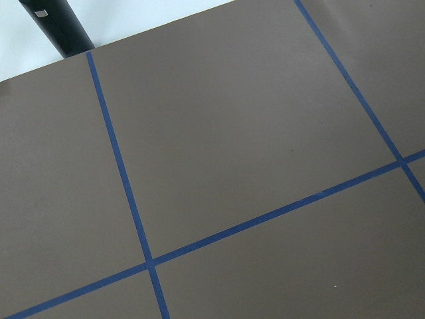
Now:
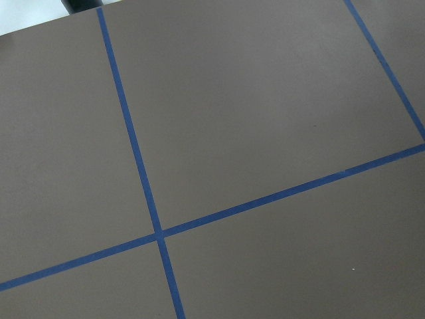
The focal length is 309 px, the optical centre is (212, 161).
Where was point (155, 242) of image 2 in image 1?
[147, 270]
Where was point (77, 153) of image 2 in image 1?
[71, 190]
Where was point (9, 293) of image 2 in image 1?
out of view
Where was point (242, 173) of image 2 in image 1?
[226, 200]
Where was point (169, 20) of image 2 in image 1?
[153, 60]
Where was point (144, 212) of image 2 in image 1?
[135, 242]
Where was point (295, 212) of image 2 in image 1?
[277, 234]
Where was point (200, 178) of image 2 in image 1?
[186, 206]
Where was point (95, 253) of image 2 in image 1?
[90, 284]
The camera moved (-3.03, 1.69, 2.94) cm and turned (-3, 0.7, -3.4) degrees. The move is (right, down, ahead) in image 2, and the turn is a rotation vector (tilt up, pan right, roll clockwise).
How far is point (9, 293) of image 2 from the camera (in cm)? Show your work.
In image 1: out of view, so can't triangulate
Depth by eye ≈ 39.7 cm
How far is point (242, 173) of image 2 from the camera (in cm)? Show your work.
In image 1: (226, 200)
Lens distortion: small
Without the rotation = (226, 200) rotated by (3, -0.7, 3.4) degrees = (220, 184)
Parallax in x = 220 − 242 = -22 px
Pixels from centre = 220 − 212 = 8 px
Depth = (focal length × move right − pixels from centre × move ahead) / parallax = (309 × (-3.03) − 8 × 2.94) / (-22) = (-936.27 − 23.52) / (-22) = -959.79 / (-22) = 43.6 cm
